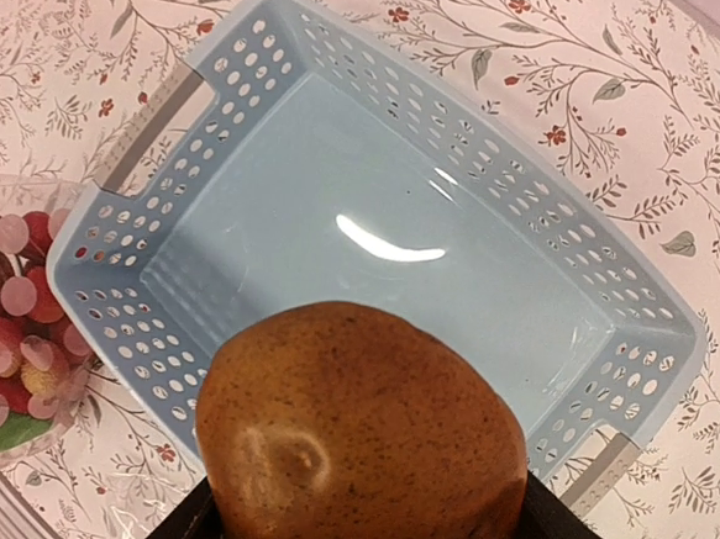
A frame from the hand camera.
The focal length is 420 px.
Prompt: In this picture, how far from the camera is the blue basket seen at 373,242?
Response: approx. 253 mm

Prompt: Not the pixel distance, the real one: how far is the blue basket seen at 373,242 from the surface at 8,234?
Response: approx. 241 mm

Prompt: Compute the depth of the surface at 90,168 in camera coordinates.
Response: approx. 286 mm

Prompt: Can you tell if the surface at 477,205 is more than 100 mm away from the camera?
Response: yes

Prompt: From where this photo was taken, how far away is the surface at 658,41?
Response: approx. 237 mm

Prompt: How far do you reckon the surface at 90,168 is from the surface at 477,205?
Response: approx. 294 mm

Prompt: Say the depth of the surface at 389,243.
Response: approx. 252 mm

